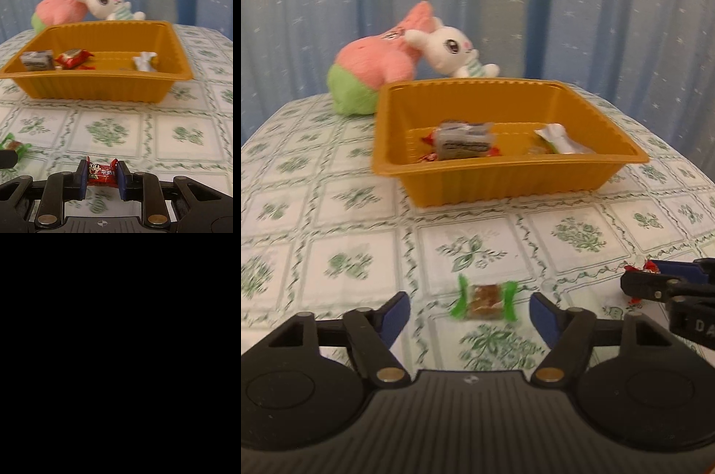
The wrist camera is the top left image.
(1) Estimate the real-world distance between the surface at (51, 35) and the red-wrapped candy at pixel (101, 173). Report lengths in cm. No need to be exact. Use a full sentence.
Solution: The straight-line distance between the surface at (51, 35) and the red-wrapped candy at pixel (101, 173) is 36 centimeters.
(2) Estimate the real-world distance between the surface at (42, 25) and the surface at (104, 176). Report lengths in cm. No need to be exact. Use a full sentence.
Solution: The straight-line distance between the surface at (42, 25) and the surface at (104, 176) is 45 centimeters.
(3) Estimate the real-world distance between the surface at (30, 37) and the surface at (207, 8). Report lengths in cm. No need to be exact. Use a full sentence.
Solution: The straight-line distance between the surface at (30, 37) and the surface at (207, 8) is 68 centimeters.
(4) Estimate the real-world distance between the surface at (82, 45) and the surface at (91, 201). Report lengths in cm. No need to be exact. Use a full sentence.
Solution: The straight-line distance between the surface at (82, 45) and the surface at (91, 201) is 33 centimeters.
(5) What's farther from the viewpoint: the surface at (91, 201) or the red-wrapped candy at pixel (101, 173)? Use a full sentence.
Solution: Of the surface at (91, 201) and the red-wrapped candy at pixel (101, 173), the one sitting further away is the surface at (91, 201).
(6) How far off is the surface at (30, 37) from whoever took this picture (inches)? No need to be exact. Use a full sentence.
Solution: From where the picture was taken, the surface at (30, 37) is about 23 inches away.
